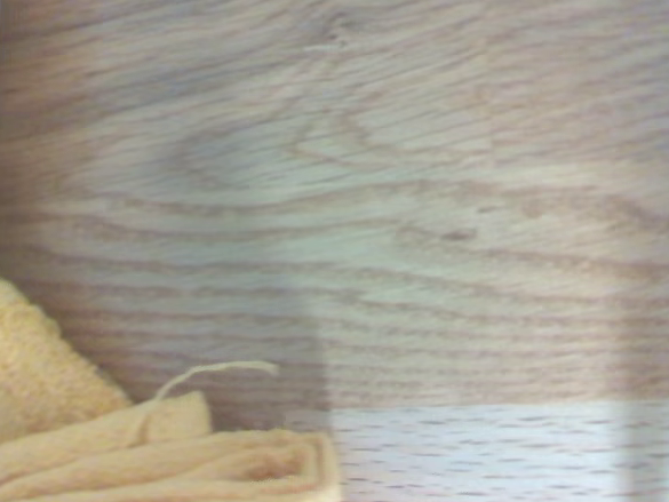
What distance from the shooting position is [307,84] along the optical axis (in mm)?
152

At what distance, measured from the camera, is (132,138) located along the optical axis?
15.6 cm

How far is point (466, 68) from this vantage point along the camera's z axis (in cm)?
14.8

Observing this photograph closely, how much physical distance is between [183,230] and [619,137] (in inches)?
3.78

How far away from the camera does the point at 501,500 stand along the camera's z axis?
0.148 metres

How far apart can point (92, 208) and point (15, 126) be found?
26mm

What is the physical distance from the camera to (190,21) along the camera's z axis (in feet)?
0.507

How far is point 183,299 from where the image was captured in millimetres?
155

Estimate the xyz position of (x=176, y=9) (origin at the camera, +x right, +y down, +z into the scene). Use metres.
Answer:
(-0.035, -0.054, 0.155)

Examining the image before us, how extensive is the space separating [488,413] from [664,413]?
1.41 inches

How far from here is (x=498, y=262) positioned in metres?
0.147

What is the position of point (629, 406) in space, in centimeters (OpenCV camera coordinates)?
(6.2, 3.3, 14.4)

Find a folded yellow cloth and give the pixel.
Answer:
(129, 462)

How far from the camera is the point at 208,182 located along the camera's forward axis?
15.4cm

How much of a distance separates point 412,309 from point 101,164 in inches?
3.06
